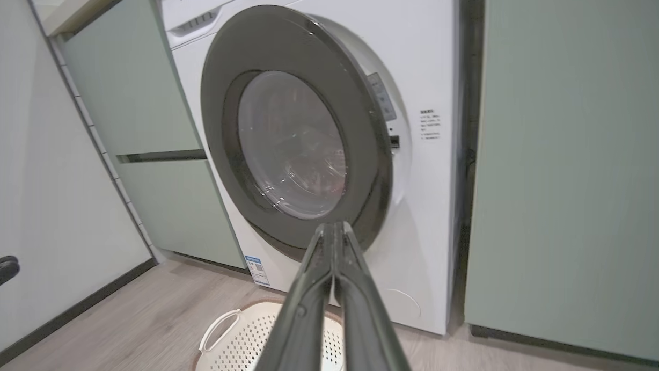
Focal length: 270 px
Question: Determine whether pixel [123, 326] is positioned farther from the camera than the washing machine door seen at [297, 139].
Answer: Yes.

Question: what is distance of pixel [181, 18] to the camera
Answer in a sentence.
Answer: Along the camera's viewing axis, pixel [181, 18] is 54.5cm out.

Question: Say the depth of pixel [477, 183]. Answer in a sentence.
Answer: Pixel [477, 183] appears at a camera distance of 43.0cm.

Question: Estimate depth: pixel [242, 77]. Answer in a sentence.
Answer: In camera coordinates, pixel [242, 77] has a depth of 53.4cm.

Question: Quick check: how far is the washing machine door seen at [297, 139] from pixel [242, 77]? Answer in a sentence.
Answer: The real-world distance between the washing machine door seen at [297, 139] and pixel [242, 77] is approximately 16.8cm.

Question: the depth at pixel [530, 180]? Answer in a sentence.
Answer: Pixel [530, 180] is at a depth of 39.2cm.

